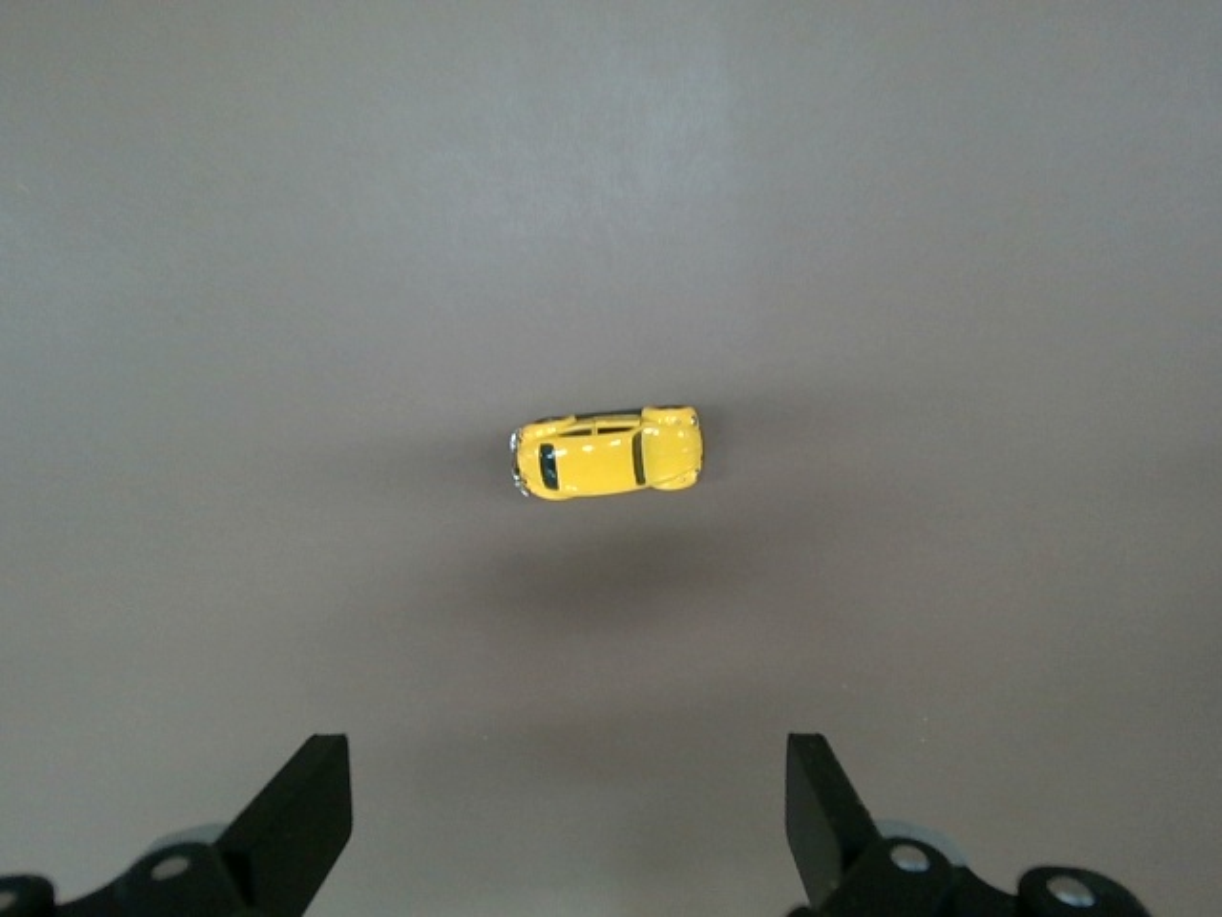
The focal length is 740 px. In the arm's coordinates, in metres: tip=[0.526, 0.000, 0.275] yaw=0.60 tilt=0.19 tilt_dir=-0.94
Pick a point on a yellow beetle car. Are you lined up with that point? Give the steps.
Yellow beetle car: pixel (604, 453)
Spot straight below the gripper: (594, 456)
Offset right in the image ≈ 0.005 m
Offset up in the image ≈ 0.002 m
Image right, in the arm's axes = (cos(yaw), sin(yaw)) = (cos(0.60), sin(0.60)) = (0.825, 0.565)
Image up, in the arm's axes = (-sin(yaw), cos(yaw)) = (-0.565, 0.825)
Move = offset right × image right + offset up × image up = 0.005 × (0.825, 0.565) + 0.002 × (-0.565, 0.825) = (0.003, 0.004) m
Goal = tip + move = (0.526, 0.000) + (0.003, 0.004) = (0.529, 0.004) m
Length of the move = √(0.003² + 0.004²) = 0.005 m
Lined up (within 0.02 m)? 0.005 < 0.02, so yes
